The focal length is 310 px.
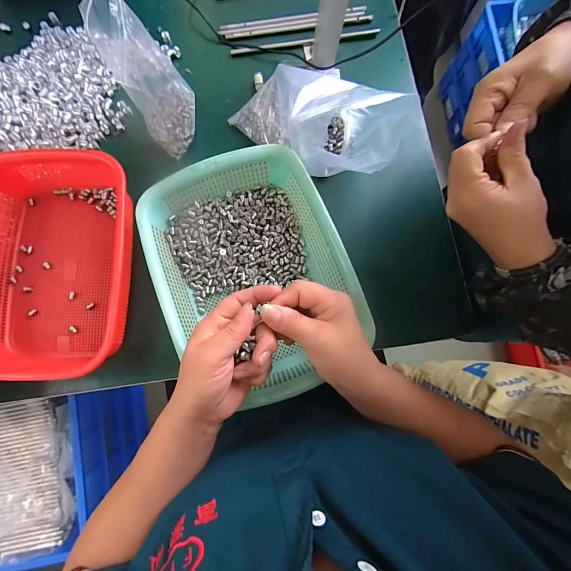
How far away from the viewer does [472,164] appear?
26.0 cm

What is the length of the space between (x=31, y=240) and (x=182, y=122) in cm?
28.5

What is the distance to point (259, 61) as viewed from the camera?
19.88 inches

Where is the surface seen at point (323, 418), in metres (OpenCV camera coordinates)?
(0.039, 0.144, 0.327)

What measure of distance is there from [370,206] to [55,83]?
533 mm

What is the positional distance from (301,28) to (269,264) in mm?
390

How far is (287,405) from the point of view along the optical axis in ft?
1.319

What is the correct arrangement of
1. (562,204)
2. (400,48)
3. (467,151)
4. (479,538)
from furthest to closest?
1. (400,48)
2. (562,204)
3. (467,151)
4. (479,538)

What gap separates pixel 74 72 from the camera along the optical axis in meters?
0.476

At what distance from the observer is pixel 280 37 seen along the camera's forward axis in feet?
1.679

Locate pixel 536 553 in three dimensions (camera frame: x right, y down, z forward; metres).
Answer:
(0.144, 0.155, 0.180)

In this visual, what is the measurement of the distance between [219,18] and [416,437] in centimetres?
67.0

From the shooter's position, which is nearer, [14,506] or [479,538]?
[479,538]

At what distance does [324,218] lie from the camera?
383 millimetres

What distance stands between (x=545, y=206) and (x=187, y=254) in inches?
14.72

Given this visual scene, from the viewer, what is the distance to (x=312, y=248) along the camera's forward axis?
0.429m

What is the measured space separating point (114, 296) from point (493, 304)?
413mm

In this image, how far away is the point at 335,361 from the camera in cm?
27.1

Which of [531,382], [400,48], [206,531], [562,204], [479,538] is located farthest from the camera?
[531,382]

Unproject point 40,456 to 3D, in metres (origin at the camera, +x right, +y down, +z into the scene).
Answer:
(-0.567, 0.395, 0.653)

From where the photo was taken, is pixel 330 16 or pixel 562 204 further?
pixel 330 16

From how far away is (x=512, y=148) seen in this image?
0.862 feet

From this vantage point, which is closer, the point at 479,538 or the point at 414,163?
the point at 479,538
